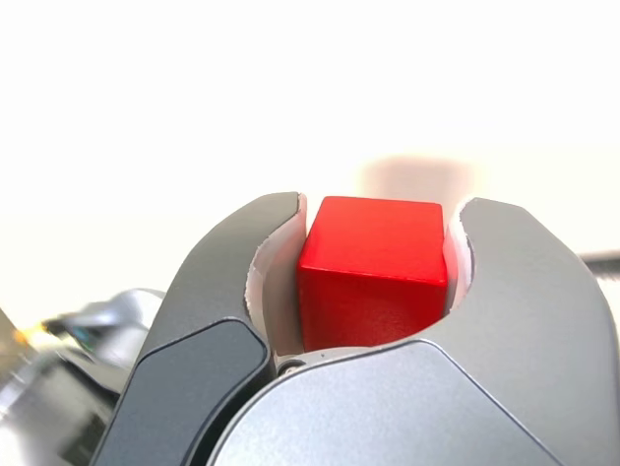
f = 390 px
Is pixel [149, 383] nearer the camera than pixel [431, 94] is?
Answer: Yep
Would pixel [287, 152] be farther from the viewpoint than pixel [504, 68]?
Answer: Yep
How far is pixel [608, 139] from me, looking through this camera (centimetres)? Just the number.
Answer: 19.5
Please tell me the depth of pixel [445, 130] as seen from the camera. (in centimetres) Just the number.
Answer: 20.8
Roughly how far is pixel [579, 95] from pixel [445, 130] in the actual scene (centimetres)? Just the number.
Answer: 6.3
